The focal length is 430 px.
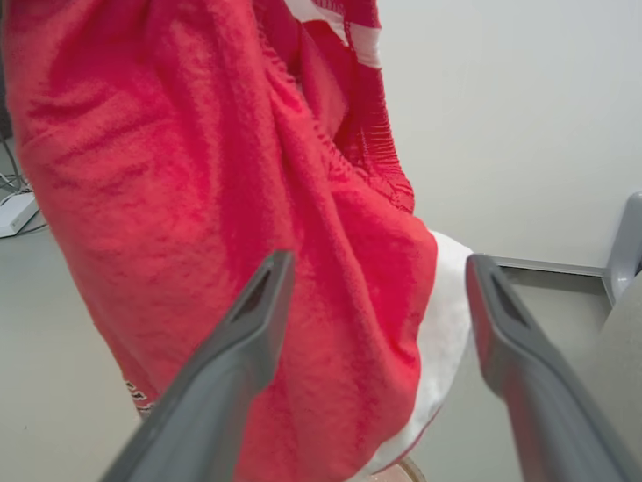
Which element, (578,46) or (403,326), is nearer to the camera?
(403,326)

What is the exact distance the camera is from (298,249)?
13.3cm

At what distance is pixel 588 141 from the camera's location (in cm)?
60.4

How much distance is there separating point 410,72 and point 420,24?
6.9cm

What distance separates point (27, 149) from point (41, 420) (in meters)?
0.75

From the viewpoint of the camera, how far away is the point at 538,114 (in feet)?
2.00

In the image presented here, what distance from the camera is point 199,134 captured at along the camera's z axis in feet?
0.42

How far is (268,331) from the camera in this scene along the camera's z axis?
8.6 cm

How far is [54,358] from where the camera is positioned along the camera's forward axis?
0.82m

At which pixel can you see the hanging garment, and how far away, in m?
[192,150], 0.133 m

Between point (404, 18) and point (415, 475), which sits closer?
point (415, 475)

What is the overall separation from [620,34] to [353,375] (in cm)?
62.2

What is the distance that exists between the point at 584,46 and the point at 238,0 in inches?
23.55

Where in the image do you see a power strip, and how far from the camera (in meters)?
[3,214], 1.252 meters

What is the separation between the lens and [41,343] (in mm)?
854

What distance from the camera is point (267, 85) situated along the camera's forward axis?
0.414ft

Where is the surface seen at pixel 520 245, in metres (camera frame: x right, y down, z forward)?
(0.363, 0.008, 0.744)

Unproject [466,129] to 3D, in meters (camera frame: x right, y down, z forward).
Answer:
(0.229, -0.178, 0.660)
